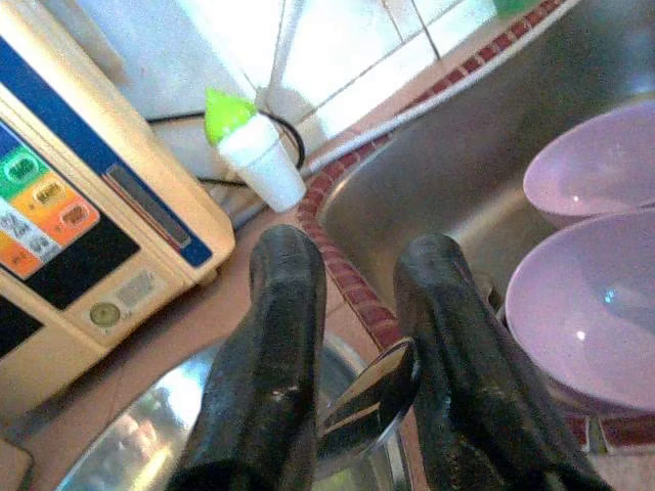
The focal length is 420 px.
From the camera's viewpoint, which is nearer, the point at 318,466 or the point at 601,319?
the point at 318,466

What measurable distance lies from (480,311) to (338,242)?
262 millimetres

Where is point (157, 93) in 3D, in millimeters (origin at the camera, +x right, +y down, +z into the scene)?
(-168, -151, 403)

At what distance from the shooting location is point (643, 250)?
0.27 m

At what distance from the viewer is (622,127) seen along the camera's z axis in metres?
0.36

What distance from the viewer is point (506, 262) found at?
1.247 feet

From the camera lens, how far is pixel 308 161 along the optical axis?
1.463 ft

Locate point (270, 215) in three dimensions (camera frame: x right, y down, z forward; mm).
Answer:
(-54, -29, 385)

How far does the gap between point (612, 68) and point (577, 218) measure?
0.21 meters

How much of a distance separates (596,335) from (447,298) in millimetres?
234

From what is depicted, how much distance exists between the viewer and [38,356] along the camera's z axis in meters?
0.29

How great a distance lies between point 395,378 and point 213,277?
0.29 metres

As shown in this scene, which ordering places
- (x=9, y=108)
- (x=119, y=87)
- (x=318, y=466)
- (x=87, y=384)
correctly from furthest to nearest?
(x=119, y=87)
(x=87, y=384)
(x=9, y=108)
(x=318, y=466)

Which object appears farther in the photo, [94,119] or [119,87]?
[119,87]

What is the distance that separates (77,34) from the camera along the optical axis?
1.200 ft

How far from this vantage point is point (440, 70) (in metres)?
0.44

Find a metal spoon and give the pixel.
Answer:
(368, 405)

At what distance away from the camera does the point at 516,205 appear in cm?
41.9
